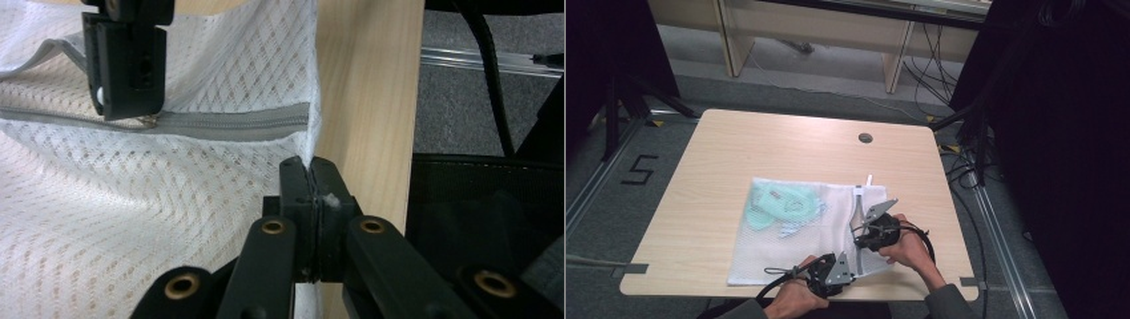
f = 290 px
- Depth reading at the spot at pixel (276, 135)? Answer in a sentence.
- Looking through the camera, the spot at pixel (276, 135) is about 127 mm away.
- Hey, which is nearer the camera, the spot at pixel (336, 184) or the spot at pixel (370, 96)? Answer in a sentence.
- The spot at pixel (336, 184) and the spot at pixel (370, 96) differ in depth, and the closer of them is the spot at pixel (336, 184).
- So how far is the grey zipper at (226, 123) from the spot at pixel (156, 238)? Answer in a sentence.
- The straight-line distance between the grey zipper at (226, 123) and the spot at pixel (156, 238) is 62 mm.
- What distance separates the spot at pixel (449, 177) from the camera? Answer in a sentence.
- Along the camera's viewing axis, the spot at pixel (449, 177) is 245 mm out.
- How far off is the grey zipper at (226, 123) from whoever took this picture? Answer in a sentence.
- The image puts the grey zipper at (226, 123) at a depth of 146 mm.
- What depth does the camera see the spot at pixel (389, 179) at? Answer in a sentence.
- The z-distance from the camera to the spot at pixel (389, 179) is 126 mm.
